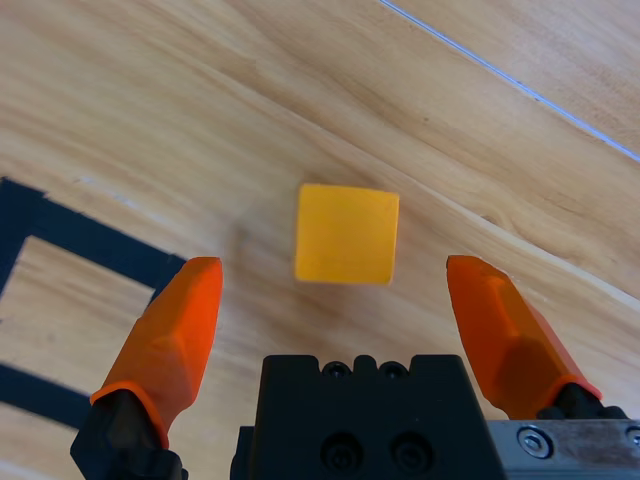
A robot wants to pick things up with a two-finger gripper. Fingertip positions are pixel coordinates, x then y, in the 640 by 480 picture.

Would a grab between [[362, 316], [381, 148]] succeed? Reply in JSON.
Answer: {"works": true}

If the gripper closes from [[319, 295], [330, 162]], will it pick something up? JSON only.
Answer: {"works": true}

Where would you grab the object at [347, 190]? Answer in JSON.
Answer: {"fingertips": [[270, 227], [401, 234]]}

